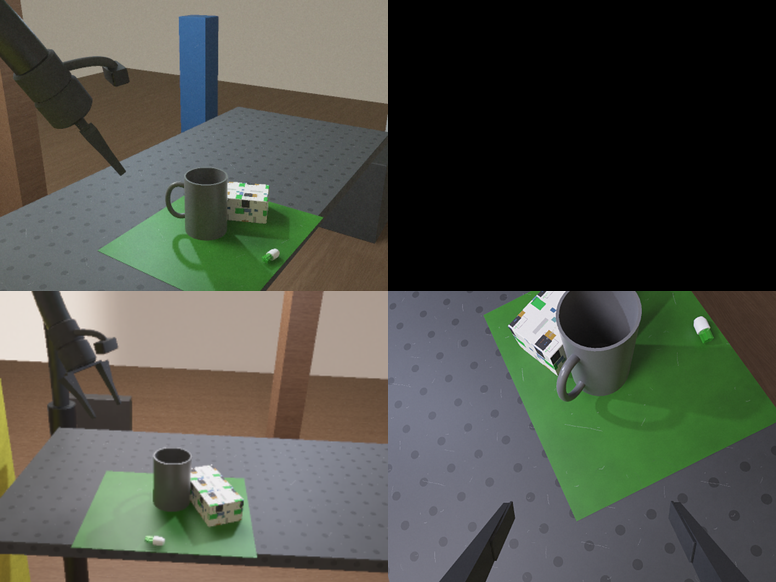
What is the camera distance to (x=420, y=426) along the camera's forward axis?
333 millimetres

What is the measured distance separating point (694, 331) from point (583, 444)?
0.707 ft

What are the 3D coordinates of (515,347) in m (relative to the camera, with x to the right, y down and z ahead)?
(-0.098, -0.131, 0.342)

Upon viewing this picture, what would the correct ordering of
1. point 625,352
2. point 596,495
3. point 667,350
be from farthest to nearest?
point 667,350 > point 596,495 > point 625,352

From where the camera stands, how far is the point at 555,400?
0.320 m

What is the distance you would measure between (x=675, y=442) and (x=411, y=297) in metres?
0.466

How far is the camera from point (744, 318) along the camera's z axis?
1257 mm

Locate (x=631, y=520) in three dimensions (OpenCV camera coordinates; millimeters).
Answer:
(60, 101, 281)

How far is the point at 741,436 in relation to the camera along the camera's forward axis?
0.287 metres

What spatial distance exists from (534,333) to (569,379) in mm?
73

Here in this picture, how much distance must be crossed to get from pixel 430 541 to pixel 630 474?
0.270 metres

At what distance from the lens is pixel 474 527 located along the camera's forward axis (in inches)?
11.72

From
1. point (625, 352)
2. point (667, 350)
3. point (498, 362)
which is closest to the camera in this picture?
point (625, 352)

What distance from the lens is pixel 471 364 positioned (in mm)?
344

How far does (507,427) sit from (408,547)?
20.0cm

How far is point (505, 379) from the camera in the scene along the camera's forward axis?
334mm

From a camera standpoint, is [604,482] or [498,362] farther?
[498,362]

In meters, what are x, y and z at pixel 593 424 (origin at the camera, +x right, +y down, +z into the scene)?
(0.015, -0.016, 0.308)

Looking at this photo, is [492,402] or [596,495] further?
[492,402]

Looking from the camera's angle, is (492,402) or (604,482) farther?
(492,402)

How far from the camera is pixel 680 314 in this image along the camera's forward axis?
327 mm

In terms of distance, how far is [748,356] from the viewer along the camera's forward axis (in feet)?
3.986

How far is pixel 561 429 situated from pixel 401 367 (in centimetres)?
26.8
